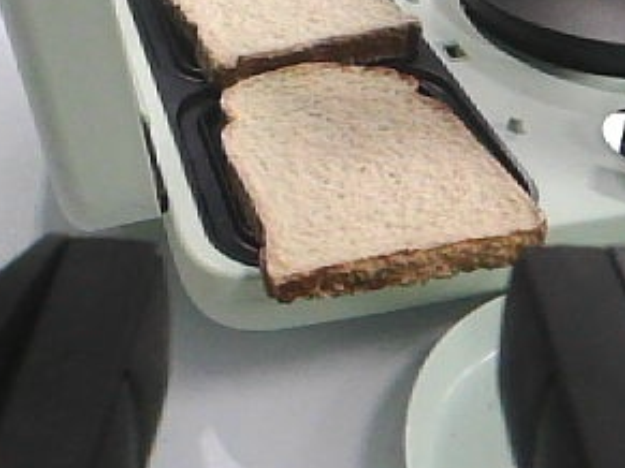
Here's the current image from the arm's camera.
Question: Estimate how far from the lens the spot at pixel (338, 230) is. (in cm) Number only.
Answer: 38.3

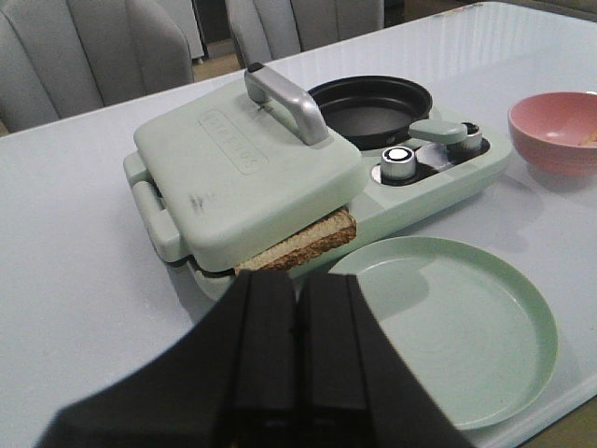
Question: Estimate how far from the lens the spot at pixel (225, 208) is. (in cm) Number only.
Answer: 37.1

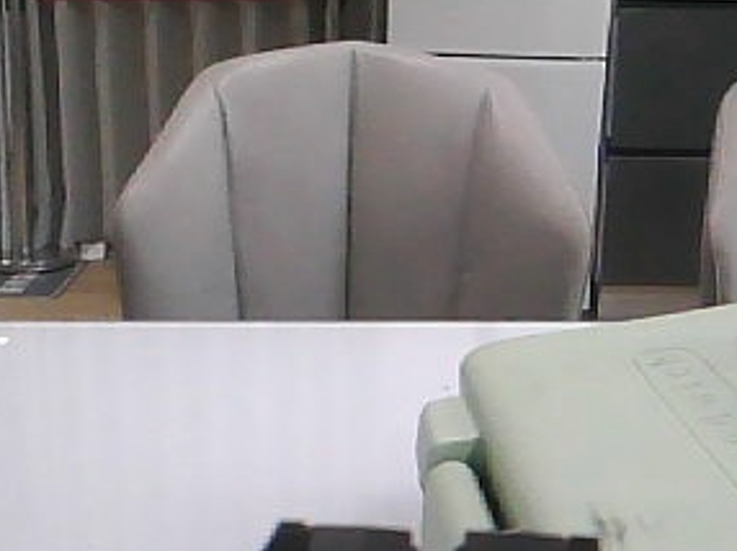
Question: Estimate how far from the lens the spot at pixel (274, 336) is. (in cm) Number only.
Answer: 90.5

